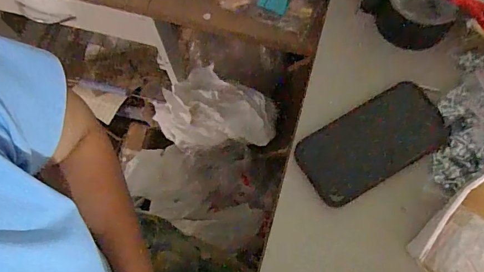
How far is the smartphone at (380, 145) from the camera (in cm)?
41.4
